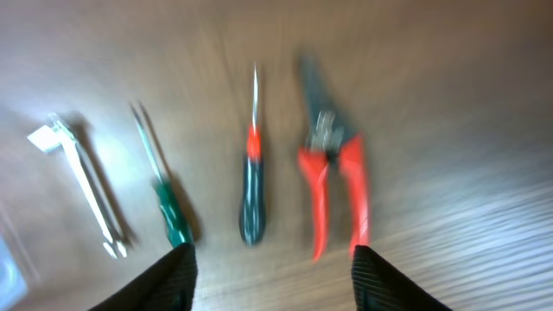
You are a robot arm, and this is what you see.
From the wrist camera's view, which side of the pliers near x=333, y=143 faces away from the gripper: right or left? right
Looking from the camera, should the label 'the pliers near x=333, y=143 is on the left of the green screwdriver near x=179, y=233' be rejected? yes
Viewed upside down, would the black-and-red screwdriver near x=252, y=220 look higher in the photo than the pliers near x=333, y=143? yes
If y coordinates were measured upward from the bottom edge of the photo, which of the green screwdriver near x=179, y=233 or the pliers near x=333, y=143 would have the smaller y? the green screwdriver
